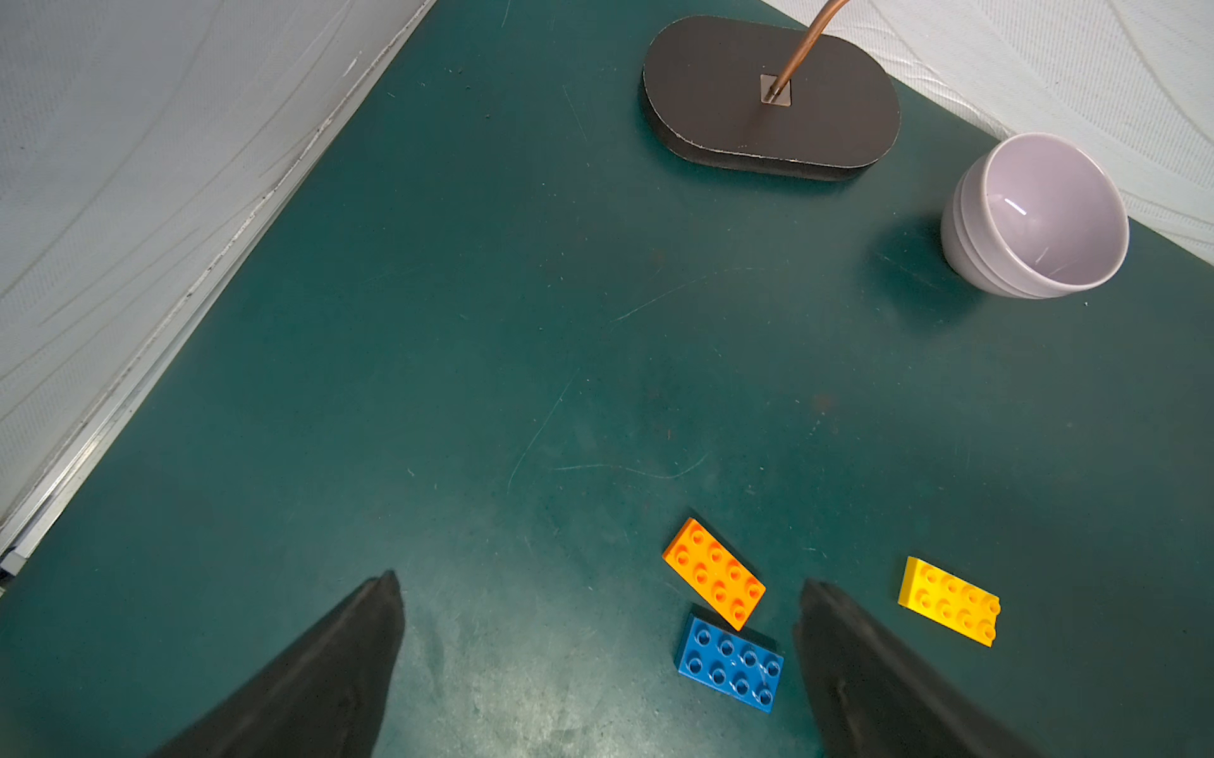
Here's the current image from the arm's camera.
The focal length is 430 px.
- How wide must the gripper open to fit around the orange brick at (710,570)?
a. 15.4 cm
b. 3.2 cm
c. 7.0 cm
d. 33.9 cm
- b
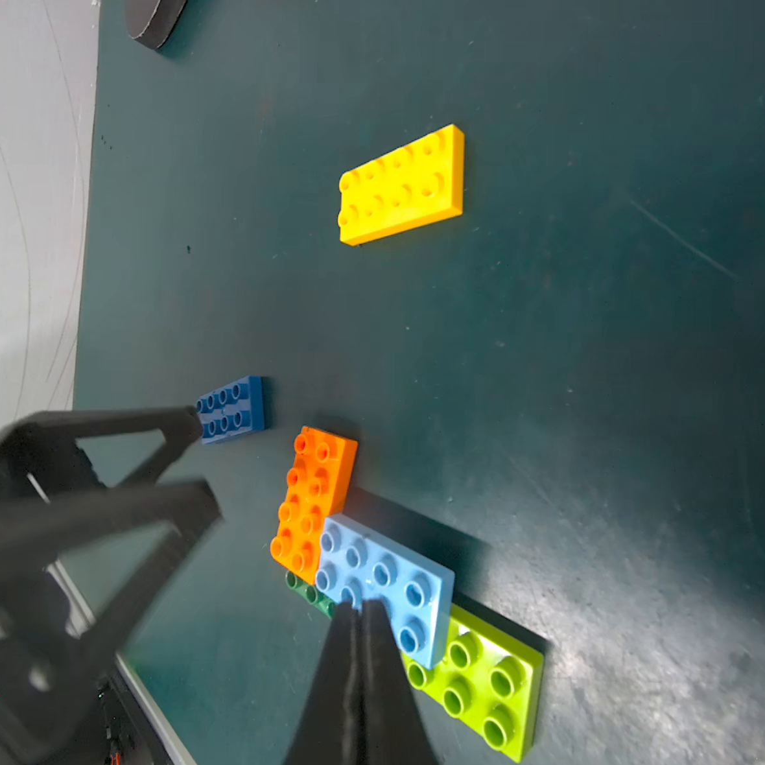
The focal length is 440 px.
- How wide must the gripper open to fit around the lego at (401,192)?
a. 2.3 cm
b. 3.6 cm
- b
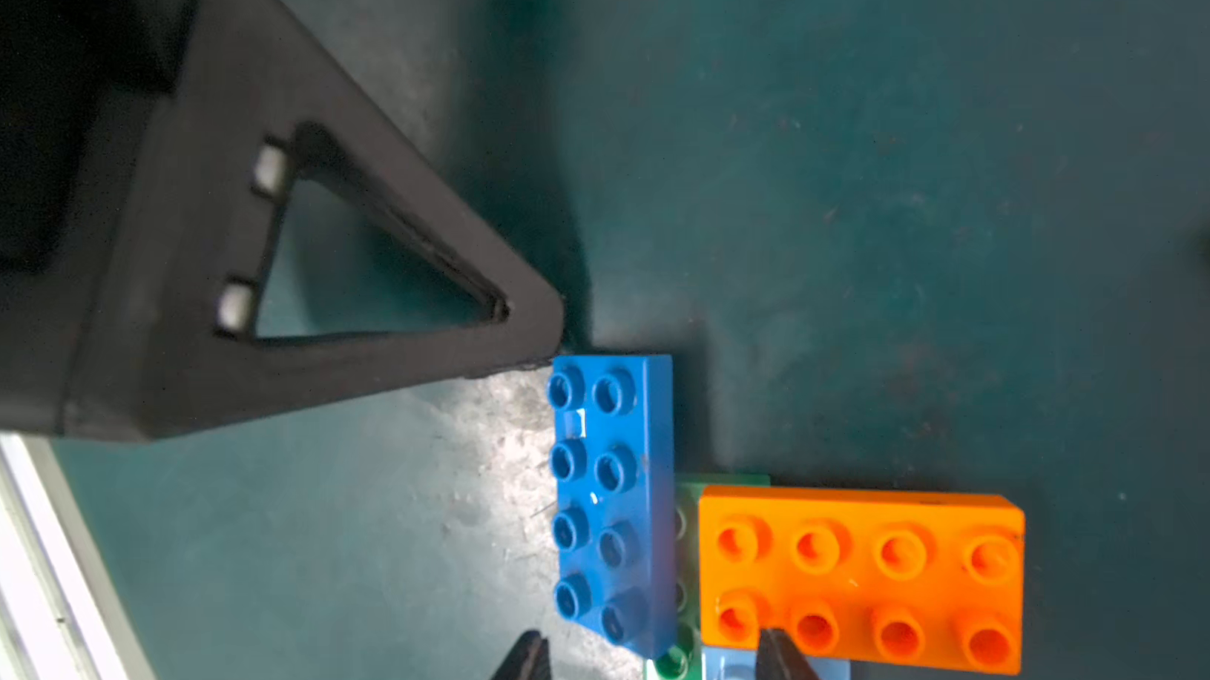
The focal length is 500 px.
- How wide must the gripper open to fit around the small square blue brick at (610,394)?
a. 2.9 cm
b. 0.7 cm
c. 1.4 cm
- a
